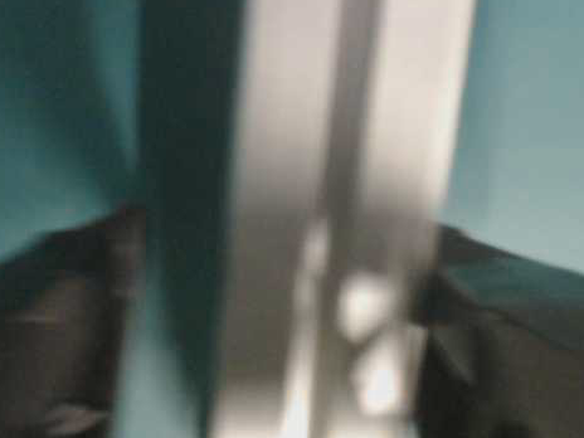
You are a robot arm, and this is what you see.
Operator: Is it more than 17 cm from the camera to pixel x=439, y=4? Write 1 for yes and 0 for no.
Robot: 0
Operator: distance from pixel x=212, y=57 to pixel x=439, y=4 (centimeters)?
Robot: 4.8
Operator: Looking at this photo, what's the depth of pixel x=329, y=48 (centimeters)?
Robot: 11.0
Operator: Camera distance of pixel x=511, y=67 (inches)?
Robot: 6.0
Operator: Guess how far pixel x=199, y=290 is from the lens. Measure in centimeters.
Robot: 15.8
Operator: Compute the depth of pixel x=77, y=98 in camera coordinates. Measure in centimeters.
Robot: 14.6
